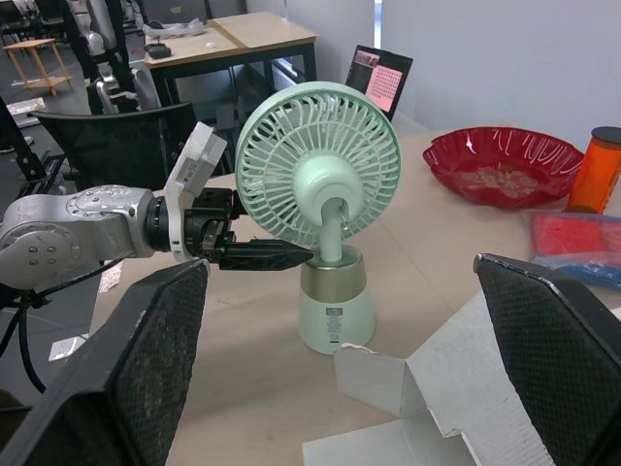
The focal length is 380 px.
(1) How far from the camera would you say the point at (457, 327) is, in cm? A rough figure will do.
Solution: 25 cm
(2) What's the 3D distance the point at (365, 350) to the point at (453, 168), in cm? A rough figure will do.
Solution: 44 cm
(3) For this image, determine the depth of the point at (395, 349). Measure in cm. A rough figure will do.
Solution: 37 cm
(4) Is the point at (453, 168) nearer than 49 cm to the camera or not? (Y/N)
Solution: N
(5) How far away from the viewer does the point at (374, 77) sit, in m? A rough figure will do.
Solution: 1.12 m
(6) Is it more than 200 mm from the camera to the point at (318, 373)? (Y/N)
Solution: Y
